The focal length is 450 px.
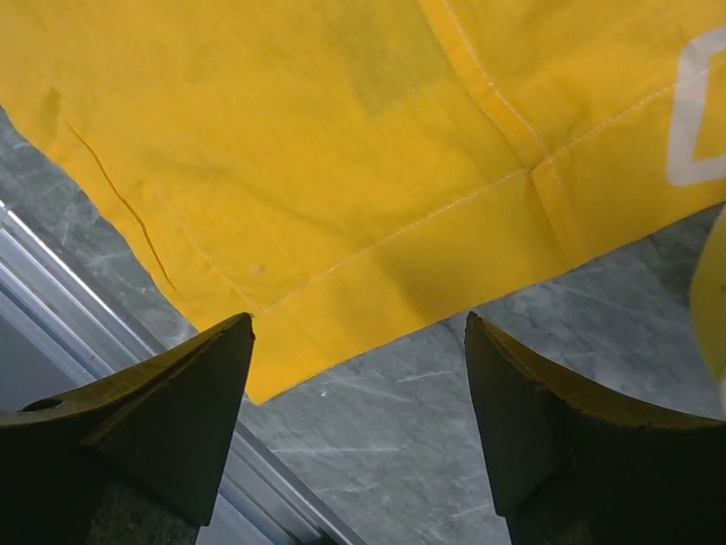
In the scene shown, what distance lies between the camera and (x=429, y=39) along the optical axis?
0.156 meters

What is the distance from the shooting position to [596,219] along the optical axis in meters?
0.168

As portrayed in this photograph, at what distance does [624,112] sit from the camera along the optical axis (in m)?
0.148

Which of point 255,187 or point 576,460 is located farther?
point 255,187

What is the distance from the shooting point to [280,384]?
261 millimetres

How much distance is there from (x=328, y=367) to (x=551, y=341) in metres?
0.116

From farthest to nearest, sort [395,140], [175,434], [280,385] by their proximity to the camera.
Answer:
[280,385] → [395,140] → [175,434]

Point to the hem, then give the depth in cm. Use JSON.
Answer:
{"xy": [391, 275], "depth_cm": 20.6}

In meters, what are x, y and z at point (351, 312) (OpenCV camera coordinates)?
(-0.011, 0.021, 0.223)

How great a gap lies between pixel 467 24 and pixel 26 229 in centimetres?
27.7

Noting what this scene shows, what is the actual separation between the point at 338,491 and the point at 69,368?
0.704 ft

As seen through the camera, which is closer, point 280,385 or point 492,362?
point 492,362

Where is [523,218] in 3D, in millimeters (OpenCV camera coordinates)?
(60, -20, 176)

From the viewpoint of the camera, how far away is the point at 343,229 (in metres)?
0.203

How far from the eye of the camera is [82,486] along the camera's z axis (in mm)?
65

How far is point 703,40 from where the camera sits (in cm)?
13.3

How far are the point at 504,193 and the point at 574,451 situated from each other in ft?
0.399

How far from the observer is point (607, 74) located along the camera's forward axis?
144 mm
